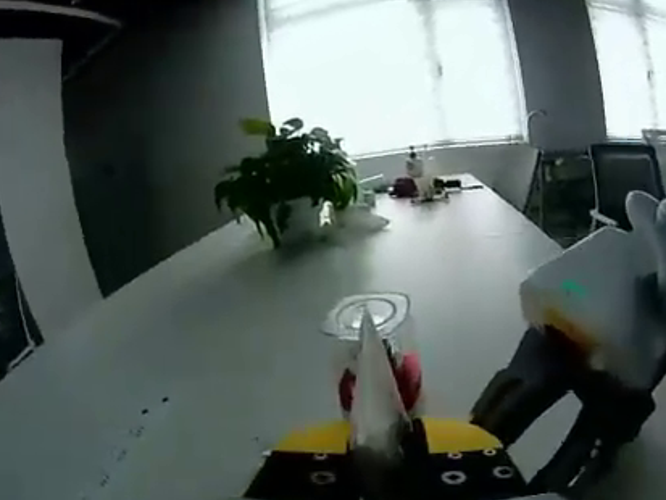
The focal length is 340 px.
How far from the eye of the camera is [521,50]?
1.752 metres

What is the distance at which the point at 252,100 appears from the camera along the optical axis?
7.519 ft

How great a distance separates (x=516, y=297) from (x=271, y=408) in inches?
14.00

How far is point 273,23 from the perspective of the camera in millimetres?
2150

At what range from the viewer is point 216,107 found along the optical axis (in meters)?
2.355

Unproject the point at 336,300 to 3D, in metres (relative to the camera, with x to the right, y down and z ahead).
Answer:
(0.004, 0.082, 0.549)

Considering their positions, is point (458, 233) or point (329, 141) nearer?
point (458, 233)

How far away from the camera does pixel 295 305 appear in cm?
56.2

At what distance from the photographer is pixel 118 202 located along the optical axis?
2736 mm

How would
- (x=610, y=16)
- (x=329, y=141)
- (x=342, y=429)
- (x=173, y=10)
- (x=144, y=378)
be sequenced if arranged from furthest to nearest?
(x=173, y=10), (x=610, y=16), (x=329, y=141), (x=144, y=378), (x=342, y=429)

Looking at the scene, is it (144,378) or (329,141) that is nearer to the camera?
(144,378)

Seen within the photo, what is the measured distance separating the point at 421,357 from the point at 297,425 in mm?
157

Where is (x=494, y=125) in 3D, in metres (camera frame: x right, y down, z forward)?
(1.077, -0.880, 2.040)

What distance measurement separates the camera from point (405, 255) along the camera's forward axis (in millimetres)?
680

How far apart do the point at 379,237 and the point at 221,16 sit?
2.464 metres

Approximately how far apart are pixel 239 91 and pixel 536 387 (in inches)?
103.03

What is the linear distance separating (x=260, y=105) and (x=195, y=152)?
0.650 metres

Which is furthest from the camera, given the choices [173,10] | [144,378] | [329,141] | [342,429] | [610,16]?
[173,10]

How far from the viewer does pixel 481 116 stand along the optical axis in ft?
6.712

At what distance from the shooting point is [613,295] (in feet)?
0.294

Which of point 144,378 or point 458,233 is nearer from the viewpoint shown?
point 144,378

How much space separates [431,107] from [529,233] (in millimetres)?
1740

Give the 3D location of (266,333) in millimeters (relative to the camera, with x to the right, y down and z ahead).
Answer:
(-101, 122, 492)
